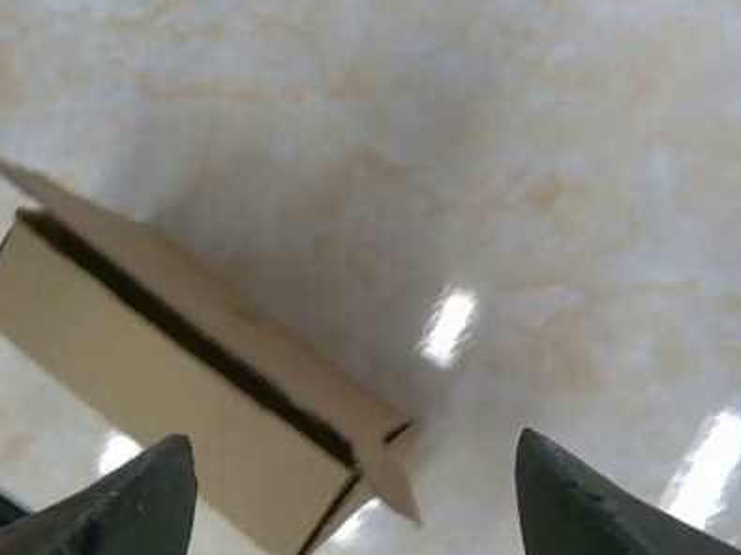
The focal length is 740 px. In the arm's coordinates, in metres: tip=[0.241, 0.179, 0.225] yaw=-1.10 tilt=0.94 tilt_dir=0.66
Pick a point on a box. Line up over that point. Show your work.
Box: at (89, 289)
Spot straight below the gripper: (468, 407)
Error right in the image ≈ -0.142 m
Error up in the image ≈ 0.049 m
Image right, in the arm's axes = (cos(yaw), sin(yaw)) = (cos(-1.10), sin(-1.10)) = (0.454, -0.891)
Image up, in the arm's axes = (-sin(yaw), cos(yaw)) = (0.891, 0.454)
Move = error right * image right + error up * image up = -0.142 * (0.454, -0.891) + 0.049 * (0.891, 0.454) = (-0.021, 0.149) m
New position = tip + move = (0.241, 0.179) + (-0.021, 0.149) = (0.220, 0.328) m
Distance to move = sqrt((-0.021)^2 + 0.149^2) = 0.150 m
Already lined up (within 0.02 m)? 0.150 >= 0.02, so no
